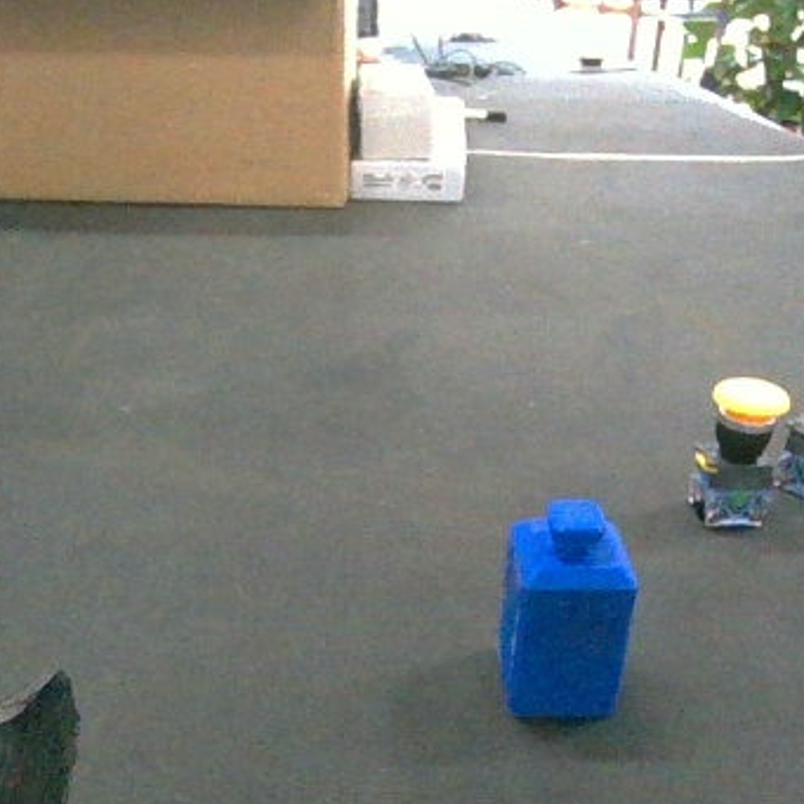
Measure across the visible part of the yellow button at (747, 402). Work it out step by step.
True size ≈ 3.8 cm
Endpoints: (715, 402), (788, 402)
Size in pixels = 788 − 715 = 73 px
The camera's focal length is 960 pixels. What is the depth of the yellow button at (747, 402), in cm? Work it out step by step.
Distance from the camera = focal length × true size ÷ size in pixels = 960 × 3.8 ÷ 73 = 50.0 cm
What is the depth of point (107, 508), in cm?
55.6
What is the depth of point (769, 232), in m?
1.093
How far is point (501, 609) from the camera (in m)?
0.472
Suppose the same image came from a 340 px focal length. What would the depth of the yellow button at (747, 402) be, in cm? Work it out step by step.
Distance from the camera = focal length × true size ÷ size in pixels = 340 × 3.8 ÷ 73 = 17.7 cm
